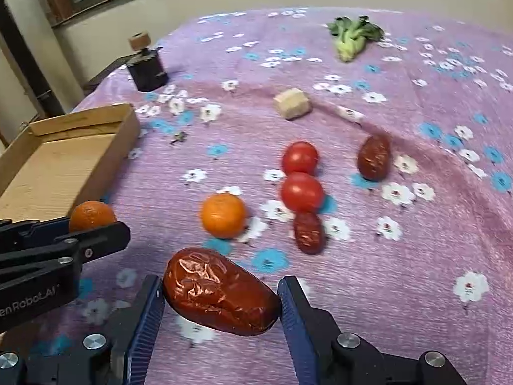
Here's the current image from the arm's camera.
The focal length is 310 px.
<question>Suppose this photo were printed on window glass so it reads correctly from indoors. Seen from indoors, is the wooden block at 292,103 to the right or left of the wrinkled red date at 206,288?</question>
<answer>right</answer>
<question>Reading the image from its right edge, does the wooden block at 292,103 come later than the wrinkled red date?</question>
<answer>no</answer>
